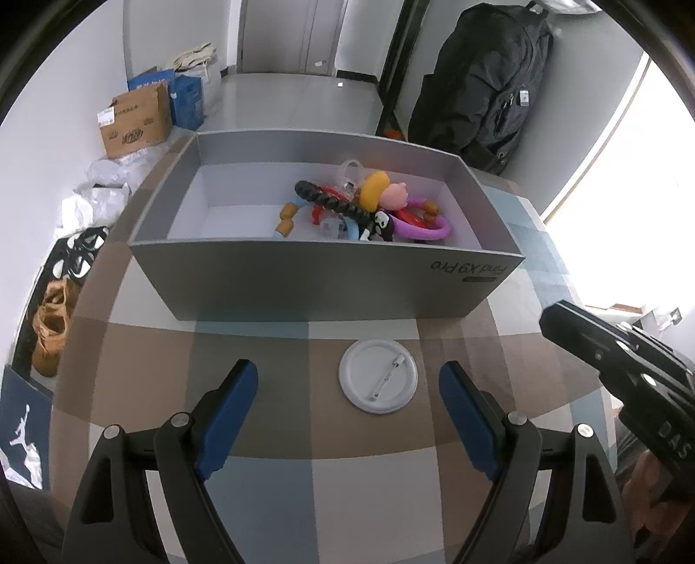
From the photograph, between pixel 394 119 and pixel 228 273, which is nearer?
pixel 228 273

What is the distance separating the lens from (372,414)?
4.83 inches

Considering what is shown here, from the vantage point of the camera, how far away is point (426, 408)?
0.128m

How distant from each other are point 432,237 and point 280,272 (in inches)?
3.97

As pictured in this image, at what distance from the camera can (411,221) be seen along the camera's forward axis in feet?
0.561

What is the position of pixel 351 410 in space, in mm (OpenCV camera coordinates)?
(2, 56, 122)

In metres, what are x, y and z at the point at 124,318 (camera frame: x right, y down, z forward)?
(-0.131, 0.013, 0.118)

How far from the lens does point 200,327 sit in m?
0.128

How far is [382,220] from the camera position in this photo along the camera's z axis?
161mm

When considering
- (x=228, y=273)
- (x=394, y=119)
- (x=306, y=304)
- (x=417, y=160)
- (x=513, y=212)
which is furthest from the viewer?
(x=394, y=119)

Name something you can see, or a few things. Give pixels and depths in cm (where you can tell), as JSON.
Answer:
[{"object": "white round pin badge", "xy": [378, 375], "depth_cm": 13.2}, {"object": "black bead bracelet", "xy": [335, 202]}, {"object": "purple ring bracelet", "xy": [428, 234]}, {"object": "grey box", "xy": [304, 282], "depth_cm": 10.9}]

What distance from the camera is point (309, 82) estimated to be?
1540mm

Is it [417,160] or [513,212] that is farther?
[513,212]

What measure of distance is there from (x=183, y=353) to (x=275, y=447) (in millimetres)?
67

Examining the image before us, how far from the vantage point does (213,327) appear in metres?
0.130

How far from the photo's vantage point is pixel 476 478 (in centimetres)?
10.9

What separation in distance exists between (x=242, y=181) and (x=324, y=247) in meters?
0.110

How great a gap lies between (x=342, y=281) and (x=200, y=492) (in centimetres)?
9.2
